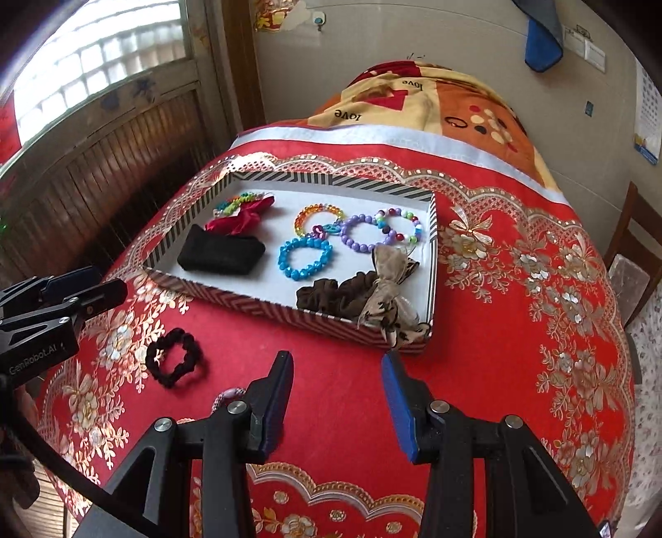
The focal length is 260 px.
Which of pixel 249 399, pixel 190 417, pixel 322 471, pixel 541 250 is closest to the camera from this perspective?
pixel 249 399

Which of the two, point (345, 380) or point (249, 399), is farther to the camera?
point (345, 380)

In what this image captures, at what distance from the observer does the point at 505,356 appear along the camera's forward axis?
0.668ft

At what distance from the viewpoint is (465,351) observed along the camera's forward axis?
0.693 ft

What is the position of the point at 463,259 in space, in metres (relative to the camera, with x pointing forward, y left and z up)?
(0.281, -0.158, 0.042)

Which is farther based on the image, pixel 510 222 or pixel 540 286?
pixel 510 222

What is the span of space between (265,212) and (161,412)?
28.8cm

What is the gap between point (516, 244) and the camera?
296 millimetres

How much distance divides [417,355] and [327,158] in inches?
13.36

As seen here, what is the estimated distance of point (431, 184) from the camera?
1.118 ft

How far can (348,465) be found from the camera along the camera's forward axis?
16.0 centimetres

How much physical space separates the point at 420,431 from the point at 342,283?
0.182 metres

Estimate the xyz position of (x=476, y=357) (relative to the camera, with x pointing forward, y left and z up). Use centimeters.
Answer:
(20.6, -13.4, -6.0)

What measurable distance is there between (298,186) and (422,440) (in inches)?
14.66

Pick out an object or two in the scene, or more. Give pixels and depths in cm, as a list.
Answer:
- brown scrunchie (335, 296): 22.4 cm
- beige bow (387, 298): 18.2 cm
- black pouch (219, 254): 26.1 cm
- striped shallow tray (265, 304): 21.2 cm
- black scrunchie (173, 362): 21.4 cm

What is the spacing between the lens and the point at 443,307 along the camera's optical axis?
9.52 inches

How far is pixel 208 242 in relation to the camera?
268 millimetres

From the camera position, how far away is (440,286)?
0.258 metres
